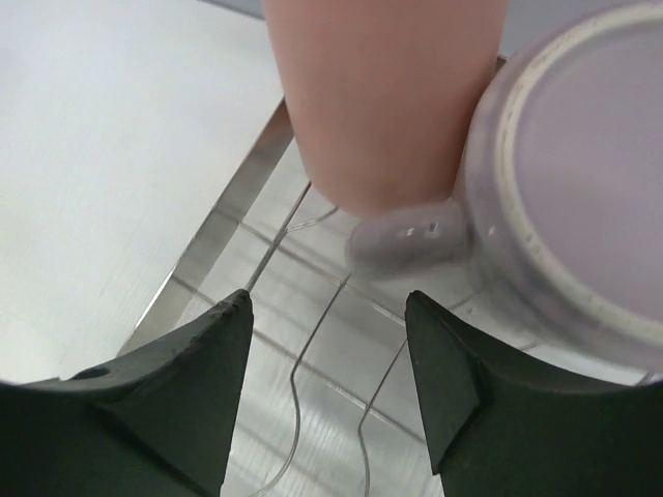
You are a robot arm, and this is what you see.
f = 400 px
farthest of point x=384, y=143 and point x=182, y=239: Point x=182, y=239.
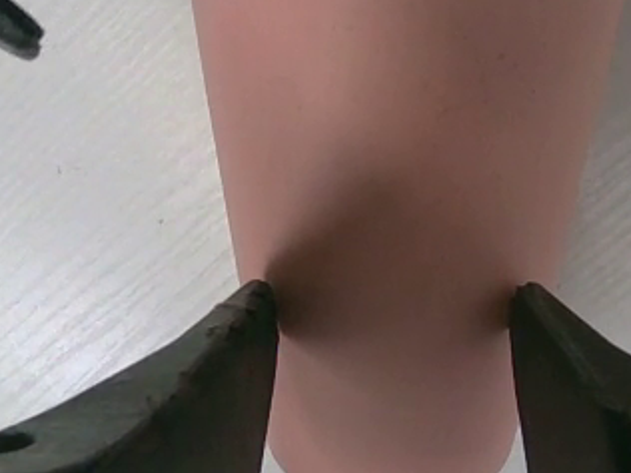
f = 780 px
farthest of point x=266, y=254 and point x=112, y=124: Point x=112, y=124.
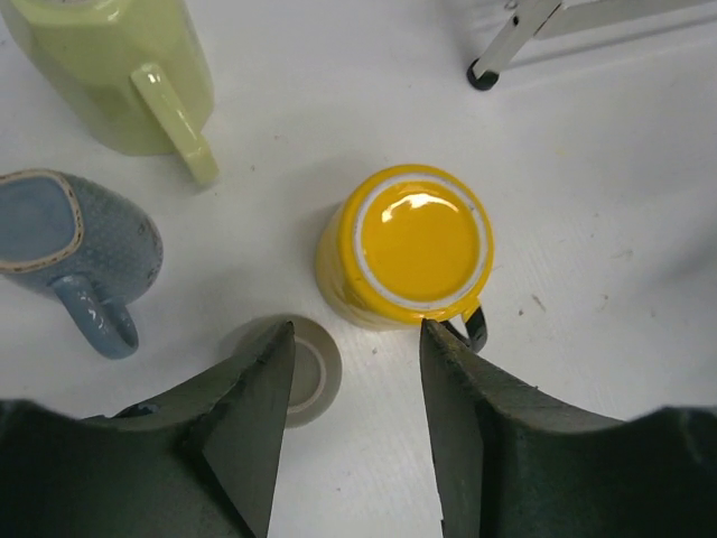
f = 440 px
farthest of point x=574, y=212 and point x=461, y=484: Point x=574, y=212.
